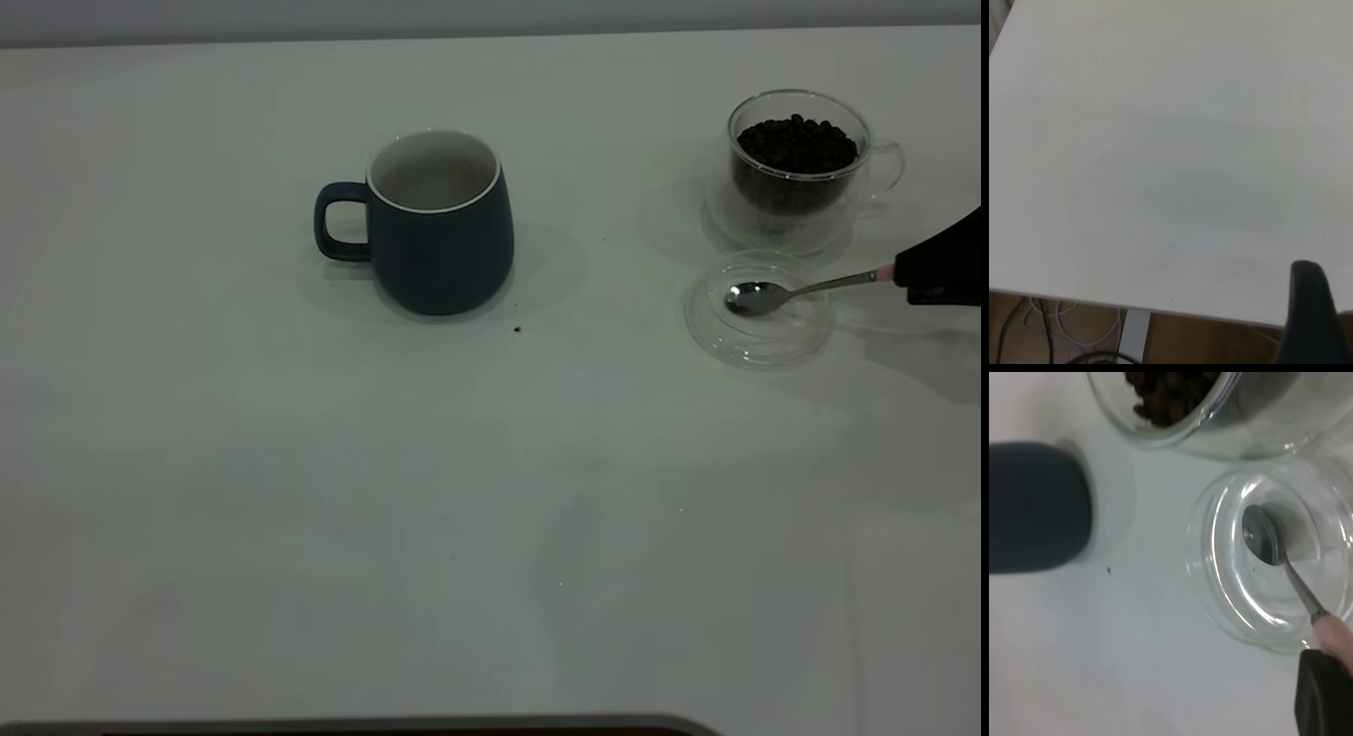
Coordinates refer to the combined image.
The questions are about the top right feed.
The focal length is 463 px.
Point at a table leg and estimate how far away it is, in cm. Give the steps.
Position in the image: (1135, 333)
Opposite edges: (1122, 332), (1146, 336)
Size in the image = √((1146 − 1122)² + (336 − 332)²) = 24 px
True size ≈ 6.4 cm
Distance from the camera = focal length × true size ÷ size in the image = 463 × 6.4 ÷ 24 = 123.5 cm
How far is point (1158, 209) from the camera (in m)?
0.486
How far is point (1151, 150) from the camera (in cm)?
51.7
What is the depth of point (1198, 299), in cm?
44.8
